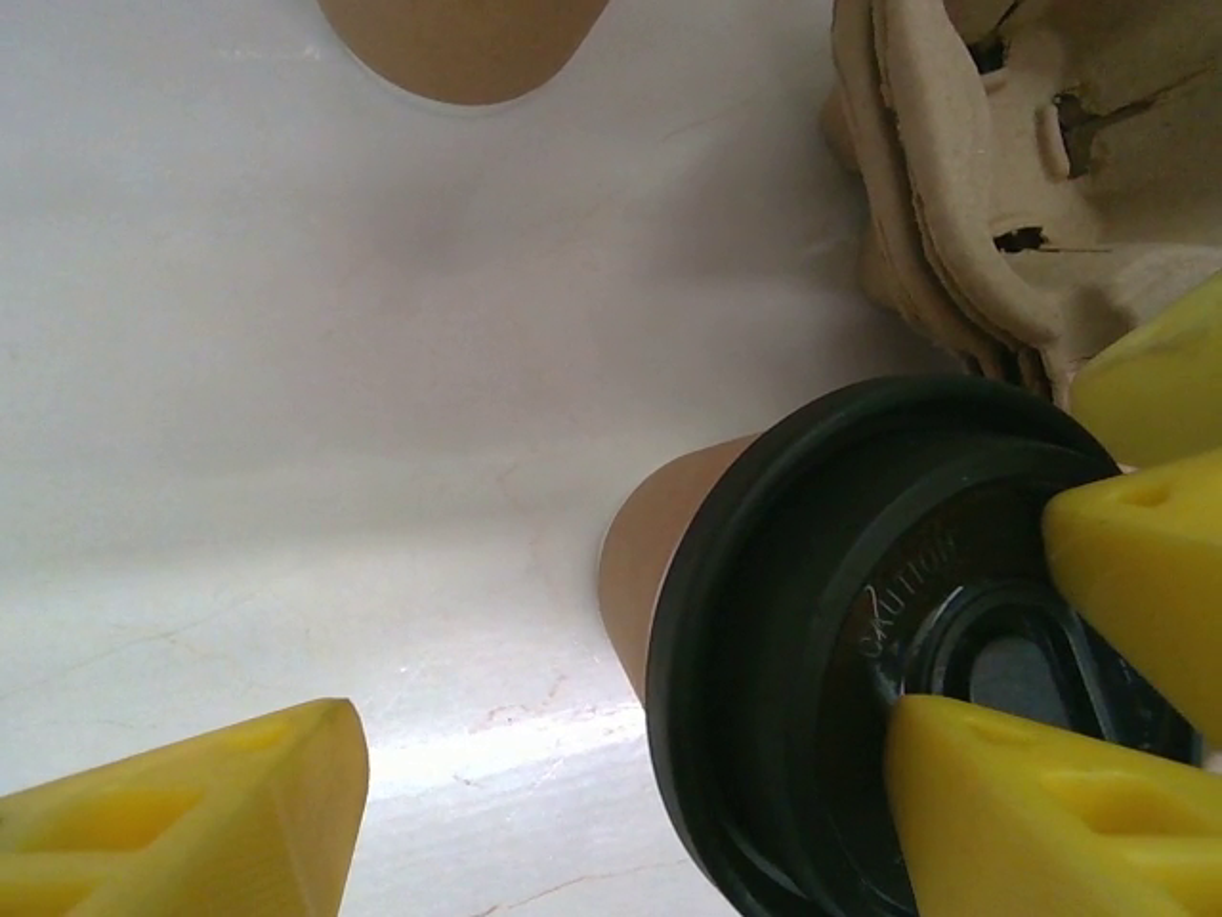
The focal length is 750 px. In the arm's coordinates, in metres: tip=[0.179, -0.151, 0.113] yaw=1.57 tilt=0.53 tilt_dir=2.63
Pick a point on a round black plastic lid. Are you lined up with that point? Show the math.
Round black plastic lid: at (860, 564)
Where the gripper would land: (515, 601)
Error right in the image ≈ 0.026 m
Error up in the image ≈ 0.021 m
Image right, in the arm's axes = (cos(yaw), sin(yaw)) = (cos(1.57), sin(1.57)) = (0.001, 1.000)
Image up, in the arm's axes = (-sin(yaw), cos(yaw)) = (-1.000, 0.001)
Move = error right · image right + error up · image up = 0.026 · (0.001, 1.000) + 0.021 · (-1.000, 0.001) = (-0.021, 0.026) m
Goal = tip + move = (0.179, -0.151) + (-0.021, 0.026) = (0.158, -0.125) m
Distance to move = √((-0.021)² + 0.026²) = 0.033 m
Lined up (within 0.02 m)? 0.033 ≥ 0.02, so no
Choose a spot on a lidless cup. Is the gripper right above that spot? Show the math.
Lidless cup: at (461, 52)
Where the gripper would land: (515, 601)
Error right in the image ≈ -0.015 m
Error up in the image ≈ 0.116 m
Image right, in the arm's axes = (cos(yaw), sin(yaw)) = (cos(1.57), sin(1.57)) = (0.001, 1.000)
Image up, in the arm's axes = (-sin(yaw), cos(yaw)) = (-1.000, 0.001)
Move = error right · image right + error up · image up = -0.015 · (0.001, 1.000) + 0.116 · (-1.000, 0.001) = (-0.116, -0.015) m
Goal = tip + move = (0.179, -0.151) + (-0.116, -0.015) = (0.063, -0.166) m
Distance to move = √((-0.116)² + (-0.015)²) = 0.117 m
Lined up (within 0.02 m)? 0.117 ≥ 0.02, so no
